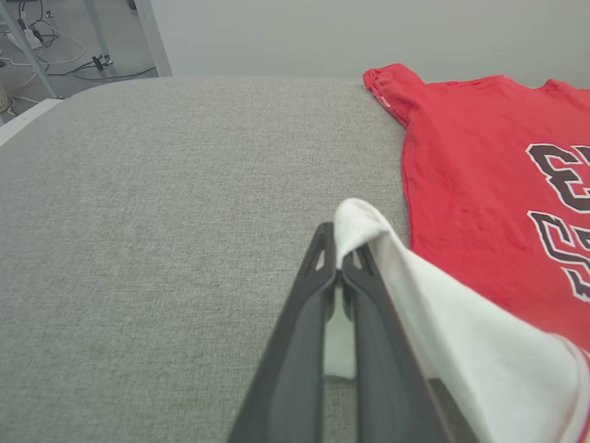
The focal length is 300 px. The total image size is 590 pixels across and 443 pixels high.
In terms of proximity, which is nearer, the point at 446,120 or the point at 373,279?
the point at 373,279

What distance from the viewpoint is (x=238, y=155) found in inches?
9.82

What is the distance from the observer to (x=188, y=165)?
246 millimetres

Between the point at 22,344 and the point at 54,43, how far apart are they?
2.094 m

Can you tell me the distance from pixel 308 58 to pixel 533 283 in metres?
0.566

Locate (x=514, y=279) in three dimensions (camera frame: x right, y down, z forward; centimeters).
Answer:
(12.6, 3.3, 15.8)

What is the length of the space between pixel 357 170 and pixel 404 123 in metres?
0.080

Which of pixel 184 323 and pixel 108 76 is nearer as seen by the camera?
pixel 184 323

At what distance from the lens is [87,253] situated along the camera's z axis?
19.7 cm

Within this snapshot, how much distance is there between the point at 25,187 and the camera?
0.248 metres

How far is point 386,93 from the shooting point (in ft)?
0.981

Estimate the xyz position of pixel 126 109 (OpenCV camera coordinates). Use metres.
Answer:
(-0.175, -0.118, 0.323)

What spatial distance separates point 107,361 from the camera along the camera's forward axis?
155 millimetres

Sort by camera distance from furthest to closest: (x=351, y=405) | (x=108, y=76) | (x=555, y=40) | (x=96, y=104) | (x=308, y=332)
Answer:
(x=108, y=76)
(x=555, y=40)
(x=96, y=104)
(x=351, y=405)
(x=308, y=332)

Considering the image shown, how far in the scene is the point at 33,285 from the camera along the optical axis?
18.5cm

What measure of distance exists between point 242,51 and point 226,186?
477 mm

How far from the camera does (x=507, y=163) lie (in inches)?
8.88

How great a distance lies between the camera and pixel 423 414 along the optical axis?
5.0 centimetres

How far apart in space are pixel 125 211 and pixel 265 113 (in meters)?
0.155

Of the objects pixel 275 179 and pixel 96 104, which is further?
pixel 96 104

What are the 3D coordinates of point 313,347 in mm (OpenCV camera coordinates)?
(4, 27, 64)

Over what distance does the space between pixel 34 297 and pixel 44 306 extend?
0.033ft

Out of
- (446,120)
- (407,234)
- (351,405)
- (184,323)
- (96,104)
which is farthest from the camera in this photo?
(96,104)
